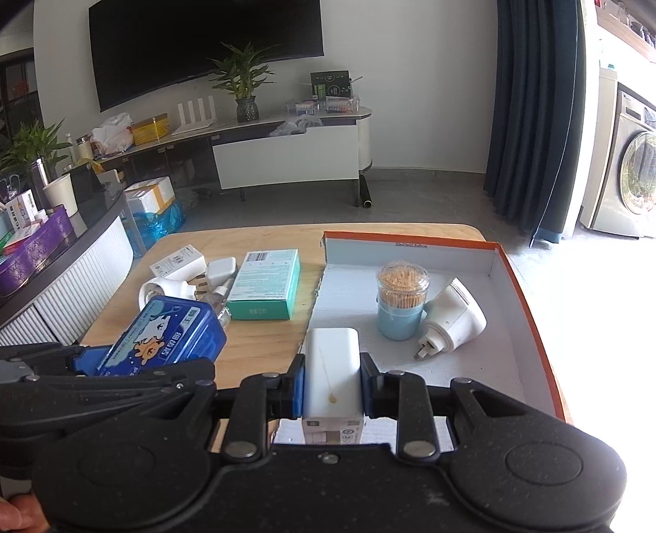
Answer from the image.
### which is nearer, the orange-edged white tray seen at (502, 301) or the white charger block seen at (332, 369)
the white charger block

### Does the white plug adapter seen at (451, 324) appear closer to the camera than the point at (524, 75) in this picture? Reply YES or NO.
YES

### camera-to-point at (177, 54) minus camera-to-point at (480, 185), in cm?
-45.2 cm

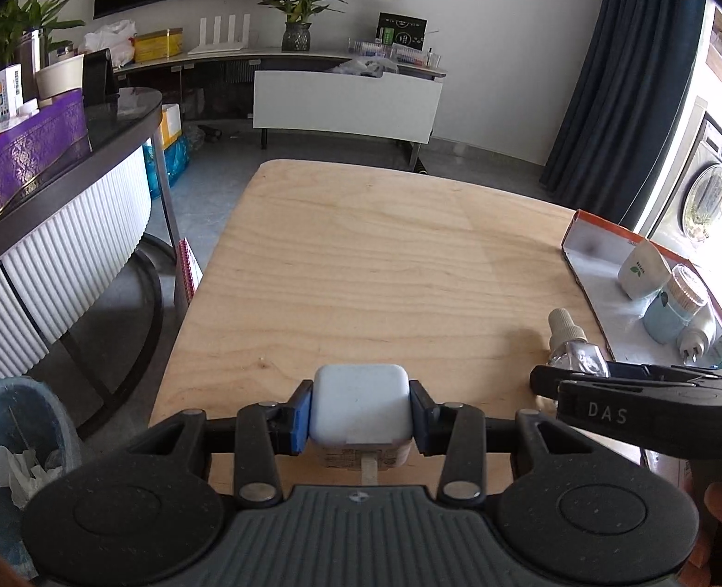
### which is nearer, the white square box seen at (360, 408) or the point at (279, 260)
the white square box seen at (360, 408)

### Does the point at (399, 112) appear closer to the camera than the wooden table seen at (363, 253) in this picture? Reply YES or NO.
NO

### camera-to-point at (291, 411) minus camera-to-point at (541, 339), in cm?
-11.7 cm

